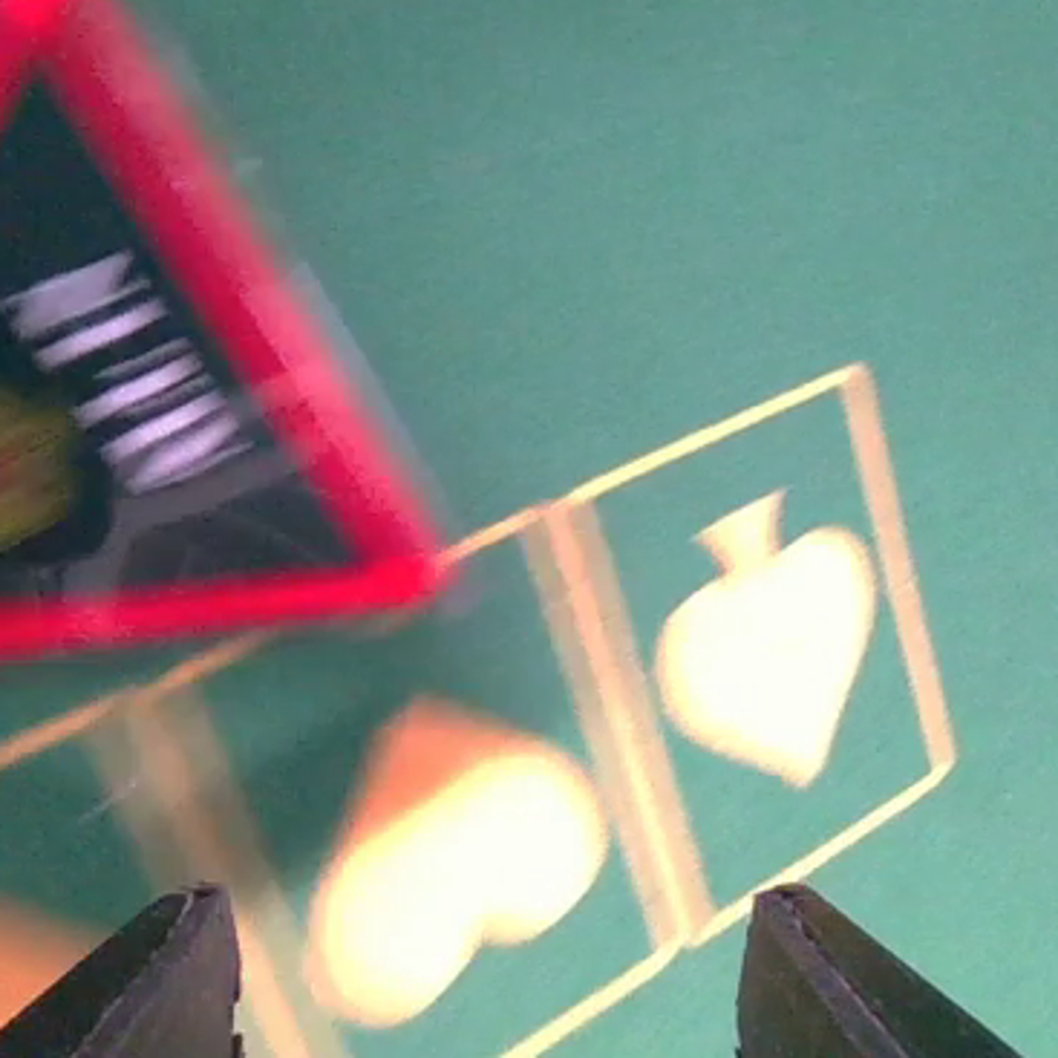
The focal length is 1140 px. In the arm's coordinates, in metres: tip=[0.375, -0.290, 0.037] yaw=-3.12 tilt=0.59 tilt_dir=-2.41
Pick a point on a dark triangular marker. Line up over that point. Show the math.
Dark triangular marker: pixel (56, 416)
Where the gripper would land: (395, 886)
Gap right in the picture ≈ -0.032 m
Gap up in the picture ≈ 0.047 m
Picture right, in the arm's axes = (cos(yaw), sin(yaw)) = (cos(-3.12), sin(-3.12)) = (-1.000, -0.022)
Picture up, in the arm's axes = (-sin(yaw), cos(yaw)) = (0.022, -1.000)
Move = gap right × picture right + gap up × picture up = -0.032 × (-1.000, -0.022) + 0.047 × (0.022, -1.000) = (0.033, -0.046) m
Target = tip + move = (0.375, -0.290) + (0.033, -0.046) = (0.408, -0.336) m
Distance to move = √(0.033² + (-0.046)²) = 0.057 m
Lined up already (within 0.02 m)? 0.057 ≥ 0.02, so no
